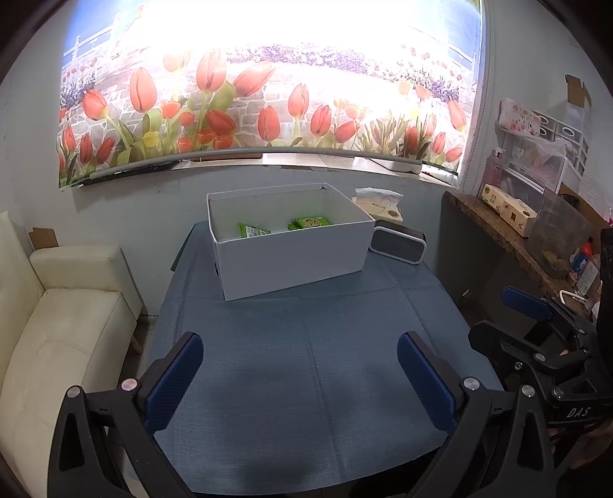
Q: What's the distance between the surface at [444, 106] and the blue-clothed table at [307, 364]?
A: Best guess: 0.891 meters.
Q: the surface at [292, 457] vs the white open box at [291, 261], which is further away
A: I think the white open box at [291, 261].
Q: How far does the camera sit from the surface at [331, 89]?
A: The depth is 0.508 meters.
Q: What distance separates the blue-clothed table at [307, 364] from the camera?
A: About 0.312 meters from the camera.
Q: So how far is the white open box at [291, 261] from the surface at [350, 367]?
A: 0.195 meters or so.
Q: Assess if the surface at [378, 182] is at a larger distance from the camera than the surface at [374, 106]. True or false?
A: True.
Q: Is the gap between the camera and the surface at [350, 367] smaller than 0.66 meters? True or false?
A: True.
